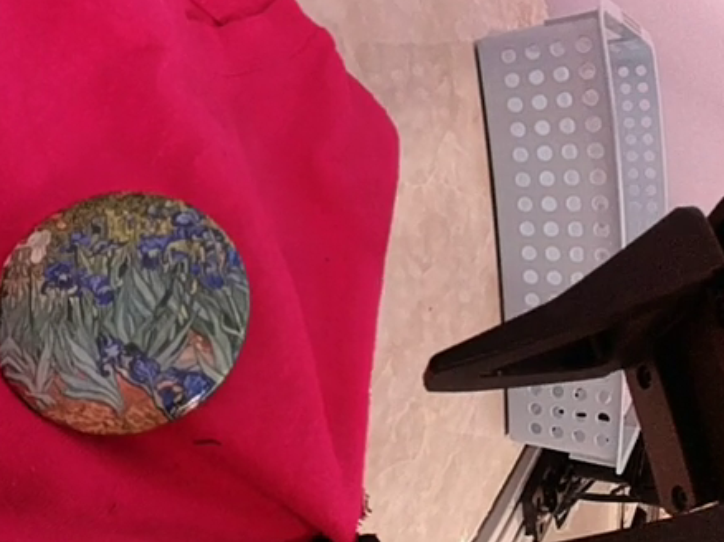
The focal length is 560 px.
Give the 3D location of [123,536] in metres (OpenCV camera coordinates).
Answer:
(-0.044, 0.050, 0.094)

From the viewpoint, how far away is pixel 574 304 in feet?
0.424

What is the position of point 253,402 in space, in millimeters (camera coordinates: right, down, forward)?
(-18, 22, 94)

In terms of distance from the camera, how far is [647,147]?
0.451m

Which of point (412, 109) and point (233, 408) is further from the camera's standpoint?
point (412, 109)

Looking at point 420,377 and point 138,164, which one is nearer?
point 138,164

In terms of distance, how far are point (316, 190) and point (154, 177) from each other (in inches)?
2.81

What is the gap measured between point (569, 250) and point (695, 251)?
20.6cm

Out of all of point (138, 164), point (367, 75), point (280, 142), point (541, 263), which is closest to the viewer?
point (138, 164)

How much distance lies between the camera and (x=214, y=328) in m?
0.089

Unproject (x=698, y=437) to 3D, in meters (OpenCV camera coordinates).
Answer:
(0.097, 0.048, 0.143)

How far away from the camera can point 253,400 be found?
0.094 m

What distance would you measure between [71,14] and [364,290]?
11.2 centimetres

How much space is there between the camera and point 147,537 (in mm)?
95

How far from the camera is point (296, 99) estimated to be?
18.9 centimetres

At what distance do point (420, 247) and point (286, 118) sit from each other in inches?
4.67

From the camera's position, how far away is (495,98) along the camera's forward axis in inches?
13.02

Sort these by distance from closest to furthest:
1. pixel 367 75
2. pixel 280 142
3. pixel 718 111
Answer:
1. pixel 280 142
2. pixel 367 75
3. pixel 718 111

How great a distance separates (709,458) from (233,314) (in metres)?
0.137

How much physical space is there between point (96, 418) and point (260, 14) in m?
0.149

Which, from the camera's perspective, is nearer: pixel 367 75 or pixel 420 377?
pixel 367 75

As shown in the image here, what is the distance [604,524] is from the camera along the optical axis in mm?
702

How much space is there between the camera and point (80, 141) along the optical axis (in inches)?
4.45
